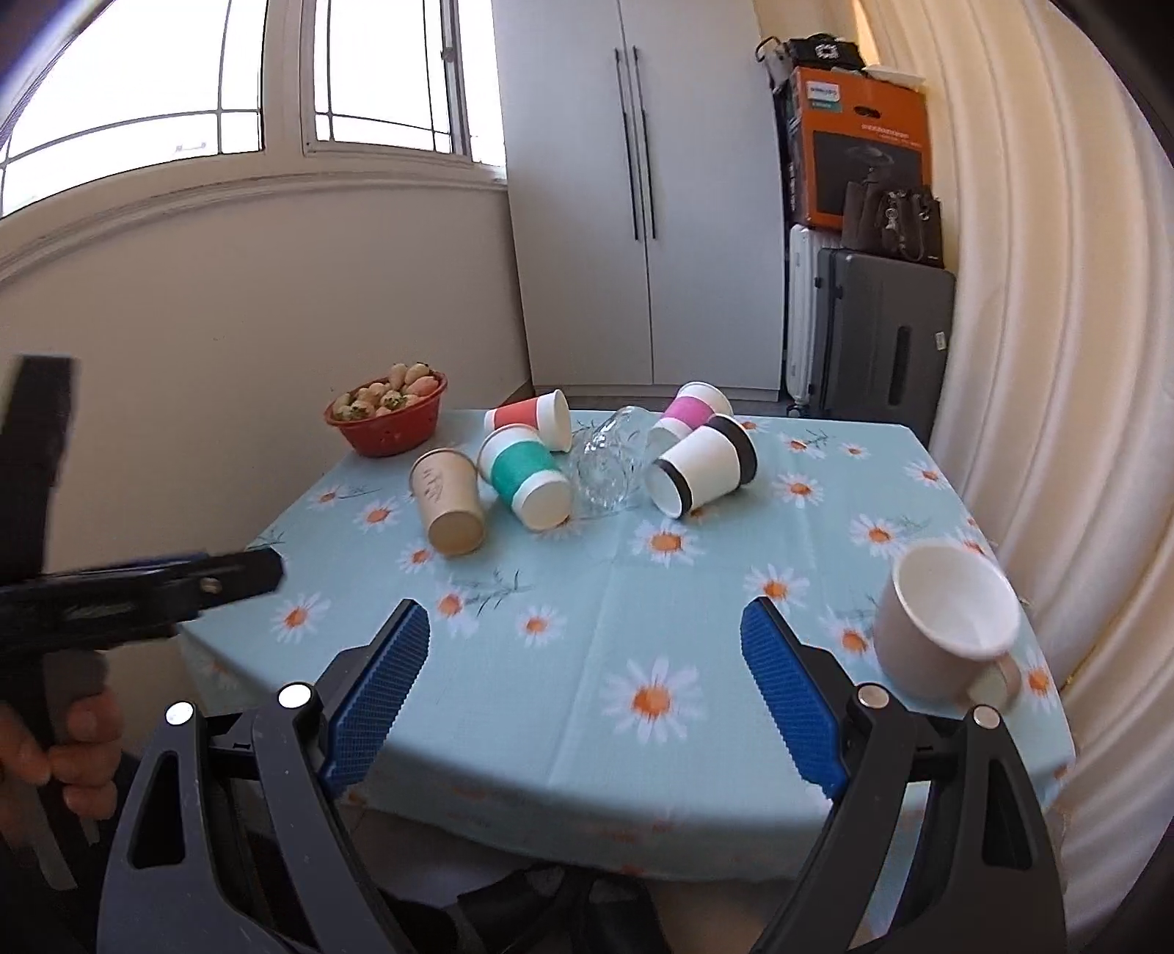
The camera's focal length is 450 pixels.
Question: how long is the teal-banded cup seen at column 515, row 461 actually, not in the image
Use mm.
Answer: close to 112 millimetres

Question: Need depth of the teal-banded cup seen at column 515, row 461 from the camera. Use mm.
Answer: Its depth is about 411 millimetres.

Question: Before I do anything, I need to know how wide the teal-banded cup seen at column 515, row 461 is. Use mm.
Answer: I'd estimate 59 millimetres.

